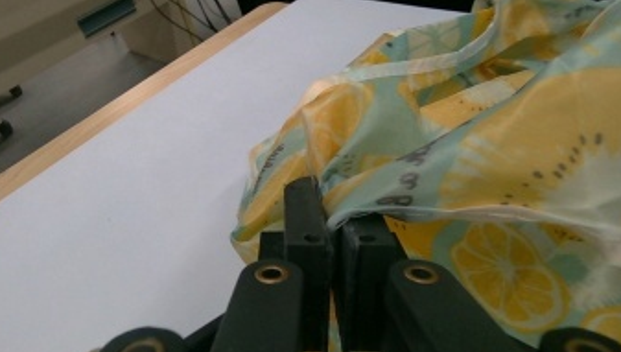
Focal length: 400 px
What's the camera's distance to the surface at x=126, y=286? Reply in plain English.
About 254 mm from the camera.
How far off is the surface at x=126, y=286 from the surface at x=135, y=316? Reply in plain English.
Approximately 25 mm.
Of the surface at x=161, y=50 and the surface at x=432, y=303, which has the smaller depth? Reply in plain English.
Going with the surface at x=432, y=303.
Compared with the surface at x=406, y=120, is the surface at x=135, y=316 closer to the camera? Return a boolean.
False
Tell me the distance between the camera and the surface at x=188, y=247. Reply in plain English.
Looks like 270 mm.
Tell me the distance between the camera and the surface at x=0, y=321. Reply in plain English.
Roughly 247 mm.
